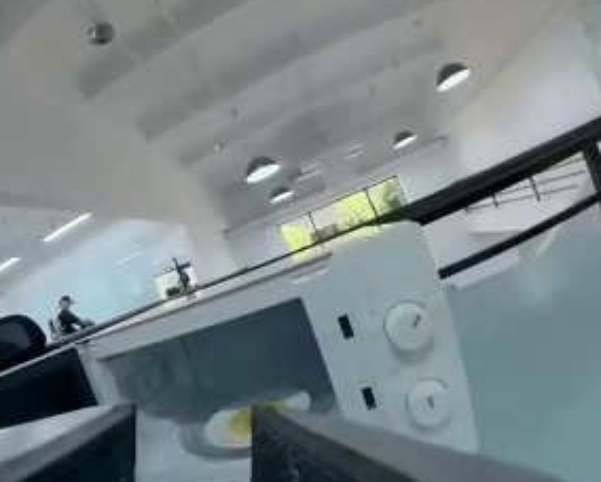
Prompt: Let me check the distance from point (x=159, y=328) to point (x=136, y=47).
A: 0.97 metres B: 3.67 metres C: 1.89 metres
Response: B

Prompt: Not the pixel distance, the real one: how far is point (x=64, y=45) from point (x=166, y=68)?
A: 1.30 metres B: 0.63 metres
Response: A

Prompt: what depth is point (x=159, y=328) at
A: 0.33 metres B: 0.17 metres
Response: A

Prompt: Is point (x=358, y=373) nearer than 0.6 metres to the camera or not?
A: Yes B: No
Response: A

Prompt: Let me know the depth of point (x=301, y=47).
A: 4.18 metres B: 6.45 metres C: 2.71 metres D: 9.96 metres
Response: A

